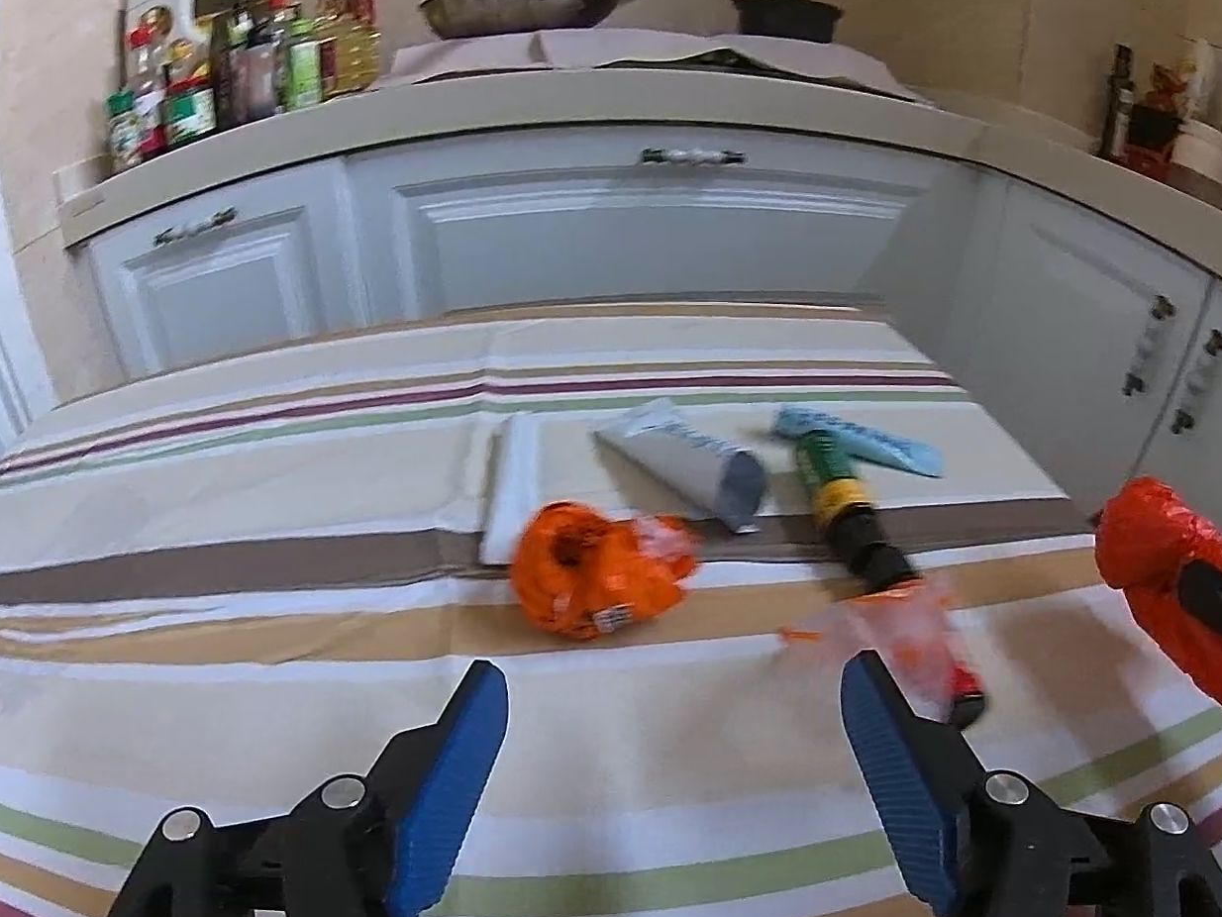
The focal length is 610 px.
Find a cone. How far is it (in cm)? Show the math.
Pixel: (685, 476)
Endpoints: (669, 490), (703, 432)
Apparent size = sqrt((703 - 669)^2 + (490 - 432)^2) = 67 px
Actual size: about 2.7 cm
Distance from the camera = focal length * actual size / apparent size = 610 * 2.7 / 67 = 24.6 cm
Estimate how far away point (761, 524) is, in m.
0.244
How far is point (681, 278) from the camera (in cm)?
71.2
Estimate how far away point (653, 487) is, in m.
0.261
